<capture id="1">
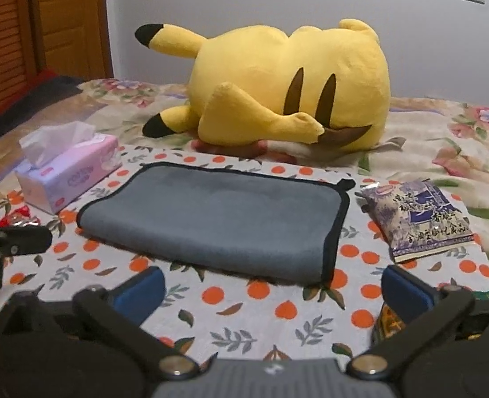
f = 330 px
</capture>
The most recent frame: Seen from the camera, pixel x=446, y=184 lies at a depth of 464 mm.
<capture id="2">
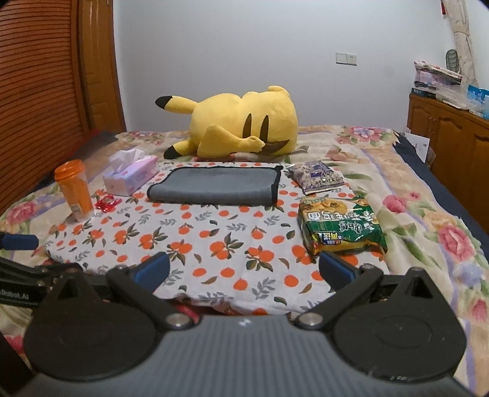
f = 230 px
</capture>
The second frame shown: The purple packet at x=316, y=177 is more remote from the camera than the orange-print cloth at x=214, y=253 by 169 mm.
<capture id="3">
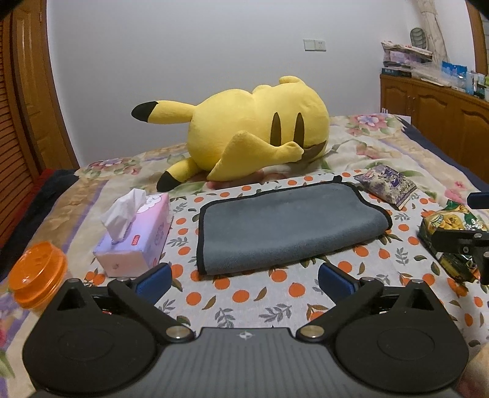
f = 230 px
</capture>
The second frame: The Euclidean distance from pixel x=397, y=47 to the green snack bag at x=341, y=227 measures 1847 mm.
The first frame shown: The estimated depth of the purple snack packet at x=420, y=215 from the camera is 335 mm.
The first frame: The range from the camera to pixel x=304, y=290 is 295 mm.
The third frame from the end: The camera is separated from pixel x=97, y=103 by 829 mm.
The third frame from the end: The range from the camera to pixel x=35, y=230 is 181 mm.
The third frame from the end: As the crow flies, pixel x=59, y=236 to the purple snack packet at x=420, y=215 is 439 mm.
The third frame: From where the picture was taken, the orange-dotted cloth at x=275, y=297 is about 261 mm away.
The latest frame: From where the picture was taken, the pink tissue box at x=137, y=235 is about 300 mm away.
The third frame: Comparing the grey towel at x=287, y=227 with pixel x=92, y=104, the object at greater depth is pixel x=92, y=104.
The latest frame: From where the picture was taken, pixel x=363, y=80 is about 1416 mm away.
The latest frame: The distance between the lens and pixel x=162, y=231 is 360 mm.
